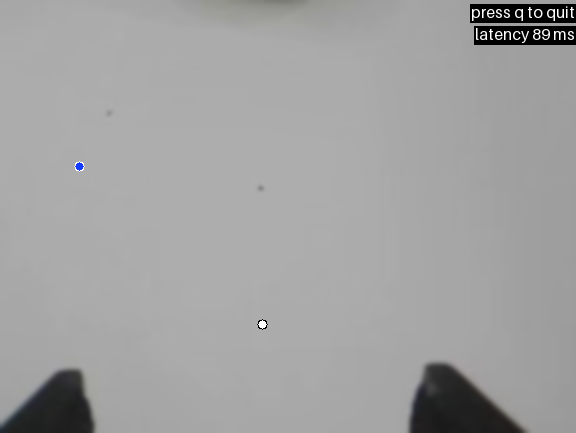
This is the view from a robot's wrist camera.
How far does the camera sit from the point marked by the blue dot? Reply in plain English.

In camera coordinates, the point marked by the blue dot has a depth of 426mm.

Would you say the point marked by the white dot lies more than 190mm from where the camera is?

yes

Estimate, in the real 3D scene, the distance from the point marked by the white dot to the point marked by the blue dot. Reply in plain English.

The 3D distance between the point marked by the white dot and the point marked by the blue dot comes to 139mm.

